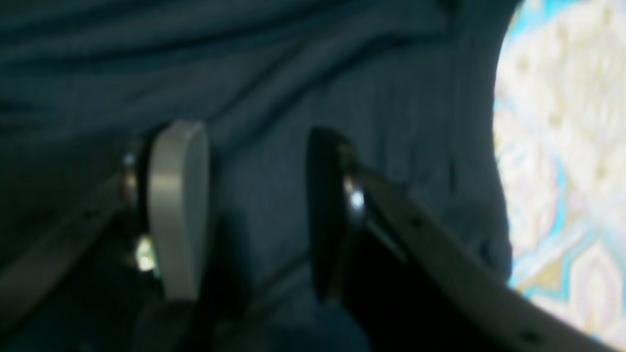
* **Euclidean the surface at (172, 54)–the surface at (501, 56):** 176 millimetres.
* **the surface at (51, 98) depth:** 167 millimetres.
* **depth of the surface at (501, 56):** 242 millimetres.
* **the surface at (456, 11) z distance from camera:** 241 millimetres.
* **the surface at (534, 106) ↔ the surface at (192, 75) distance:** 181 millimetres.
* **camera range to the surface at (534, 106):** 239 millimetres.
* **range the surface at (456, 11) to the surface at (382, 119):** 87 millimetres.
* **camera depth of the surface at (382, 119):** 202 millimetres.
